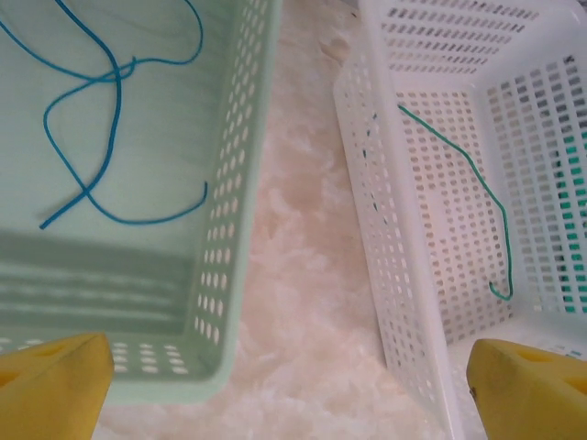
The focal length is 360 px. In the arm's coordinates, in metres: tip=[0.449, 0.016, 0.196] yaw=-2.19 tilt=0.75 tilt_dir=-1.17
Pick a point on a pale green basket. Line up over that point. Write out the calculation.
Pale green basket: at (234, 276)
Where the gripper would land: (176, 308)
Error right in the image ≈ 0.015 m
Error up in the image ≈ 0.022 m
Image right, in the arm's axes = (cos(yaw), sin(yaw)) = (cos(-2.19), sin(-2.19)) = (-0.580, -0.814)
Image up, in the arm's axes = (-sin(yaw), cos(yaw)) = (0.814, -0.580)
Move = error right × image right + error up × image up = 0.015 × (-0.580, -0.814) + 0.022 × (0.814, -0.580) = (0.009, -0.025) m
New position = tip + move = (0.449, 0.016) + (0.009, -0.025) = (0.458, -0.009) m
Distance to move = √(0.009² + (-0.025)²) = 0.027 m
Lined up before moving (within 0.02 m)? 0.027 ≥ 0.02, so no
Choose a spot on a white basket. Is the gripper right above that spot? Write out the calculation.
White basket: at (385, 276)
Where the gripper would land: (176, 308)
Error right in the image ≈ 0.147 m
Error up in the image ≈ 0.025 m
Image right, in the arm's axes = (cos(yaw), sin(yaw)) = (cos(-2.19), sin(-2.19)) = (-0.580, -0.814)
Image up, in the arm's axes = (-sin(yaw), cos(yaw)) = (0.814, -0.580)
Move = error right × image right + error up × image up = 0.147 × (-0.580, -0.814) + 0.025 × (0.814, -0.580) = (-0.065, -0.134) m
New position = tip + move = (0.449, 0.016) + (-0.065, -0.134) = (0.384, -0.118) m
Distance to move = √((-0.065)² + (-0.134)²) = 0.149 m
Lined up (within 0.02 m)? 0.149 ≥ 0.02, so no
